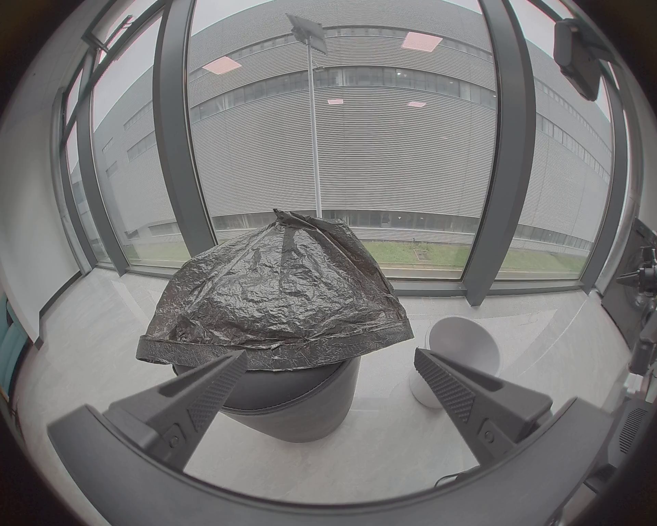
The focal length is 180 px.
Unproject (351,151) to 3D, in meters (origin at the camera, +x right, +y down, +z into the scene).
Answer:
(0.092, -0.441, 0.621)

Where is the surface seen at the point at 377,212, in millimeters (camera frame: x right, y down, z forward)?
(215, -223, 746)

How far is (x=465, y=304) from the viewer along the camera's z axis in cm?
77.3

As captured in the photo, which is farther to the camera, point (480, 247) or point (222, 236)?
point (222, 236)

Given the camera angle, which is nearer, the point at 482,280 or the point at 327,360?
the point at 327,360

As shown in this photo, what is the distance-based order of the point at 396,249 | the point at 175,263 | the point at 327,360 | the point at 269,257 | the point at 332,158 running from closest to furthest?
the point at 327,360 → the point at 269,257 → the point at 332,158 → the point at 396,249 → the point at 175,263

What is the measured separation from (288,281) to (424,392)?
20.39 inches

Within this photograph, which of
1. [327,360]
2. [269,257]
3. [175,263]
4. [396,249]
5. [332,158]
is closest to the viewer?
[327,360]

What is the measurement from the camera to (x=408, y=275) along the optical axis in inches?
35.28

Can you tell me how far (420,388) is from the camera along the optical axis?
16.79 inches

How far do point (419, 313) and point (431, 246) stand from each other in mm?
329

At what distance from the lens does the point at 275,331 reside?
0.18m

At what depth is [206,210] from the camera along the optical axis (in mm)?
821

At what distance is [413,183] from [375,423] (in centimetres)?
87.2

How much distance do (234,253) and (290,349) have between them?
18.4 cm

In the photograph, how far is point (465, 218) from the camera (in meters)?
0.69

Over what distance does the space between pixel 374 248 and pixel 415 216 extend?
241 mm

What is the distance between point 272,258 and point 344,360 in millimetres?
170

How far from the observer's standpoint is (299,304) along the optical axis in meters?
0.20

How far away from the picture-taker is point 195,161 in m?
0.68

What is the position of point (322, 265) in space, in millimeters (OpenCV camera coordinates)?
(-7, 3, 244)

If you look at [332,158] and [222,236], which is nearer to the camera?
[332,158]

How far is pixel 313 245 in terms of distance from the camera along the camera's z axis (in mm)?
267
